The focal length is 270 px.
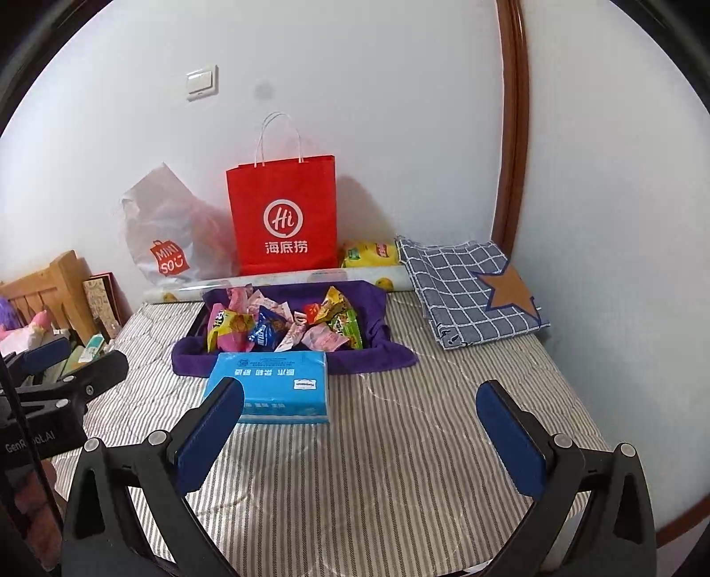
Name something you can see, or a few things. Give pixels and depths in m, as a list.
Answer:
- red paper bag (282, 218): 0.530 m
- white plastic bag (169, 235): 0.465 m
- purple cloth (391, 355): 0.402 m
- folded checked cloth (471, 289): 0.541 m
- blue tissue pack (271, 386): 0.301 m

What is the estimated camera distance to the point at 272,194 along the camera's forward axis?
499 millimetres

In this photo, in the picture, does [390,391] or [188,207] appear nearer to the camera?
[390,391]

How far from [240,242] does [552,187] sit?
0.727 m

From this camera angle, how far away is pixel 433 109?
53.3 centimetres

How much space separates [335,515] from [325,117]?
72.6 centimetres

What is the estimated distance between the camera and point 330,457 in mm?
283

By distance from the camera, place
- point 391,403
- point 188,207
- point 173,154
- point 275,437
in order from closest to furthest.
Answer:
point 275,437 → point 391,403 → point 188,207 → point 173,154

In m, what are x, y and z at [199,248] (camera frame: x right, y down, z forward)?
(-0.350, -0.118, 0.513)

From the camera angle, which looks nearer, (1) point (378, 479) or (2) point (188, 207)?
(1) point (378, 479)

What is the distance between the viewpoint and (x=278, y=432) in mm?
307

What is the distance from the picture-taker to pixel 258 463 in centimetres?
26.8

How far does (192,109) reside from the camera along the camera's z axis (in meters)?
0.455

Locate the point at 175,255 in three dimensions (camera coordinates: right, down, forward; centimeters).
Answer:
(-41.4, -10.4, 50.2)

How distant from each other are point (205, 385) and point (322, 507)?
254mm

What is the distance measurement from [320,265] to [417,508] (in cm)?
49.9

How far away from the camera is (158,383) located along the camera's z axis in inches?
13.71

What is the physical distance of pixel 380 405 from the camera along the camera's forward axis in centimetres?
35.0
